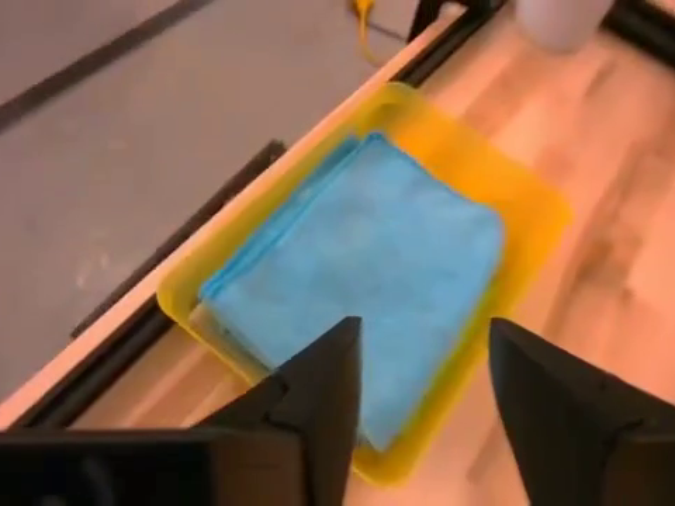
Horizontally, is the yellow bin near [447, 146] on the left of the gripper? Answer: Nope
To place the teal towel near [376, 248] at the yellow bin near [447, 146], would a person move it down or up in the picture? Answer: Up
with the teal towel near [376, 248] stationary, does the gripper need to move left to line up with it? Answer: Yep
If the gripper moves 0.4 meters straight forward, do its fingertips overshoot the position level with the yellow bin near [447, 146]? Answer: Yep
